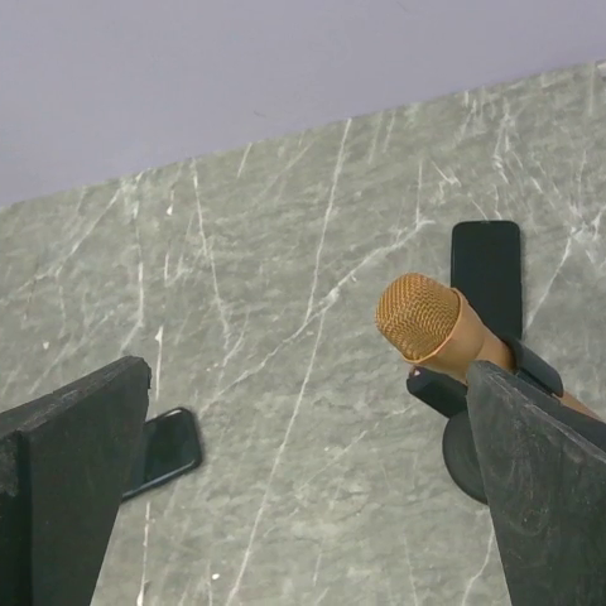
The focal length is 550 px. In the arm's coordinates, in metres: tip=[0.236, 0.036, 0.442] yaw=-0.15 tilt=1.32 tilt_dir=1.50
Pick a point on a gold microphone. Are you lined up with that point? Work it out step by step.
Gold microphone: pixel (427, 321)
Spot straight below the gripper: (449, 506)
Gap right in the picture ≈ 0.021 m, after correcting for the viewing angle (in raw pixels, the point is left of the landing spot)
Gap up in the picture ≈ 0.068 m
Picture right, in the arm's axes = (cos(yaw), sin(yaw)) = (cos(-0.15), sin(-0.15)) = (0.989, -0.149)
Picture up, in the arm's axes = (-sin(yaw), cos(yaw)) = (0.149, 0.989)
Move = gap right × picture right + gap up × picture up = 0.021 × (0.989, -0.149) + 0.068 × (0.149, 0.989) = (0.031, 0.064) m
Goal = tip + move = (0.236, 0.036) + (0.031, 0.064) = (0.267, 0.100) m
Length of the move = √(0.031² + 0.064²) = 0.071 m
Lined up (within 0.02 m)? 0.071 ≥ 0.02, so no
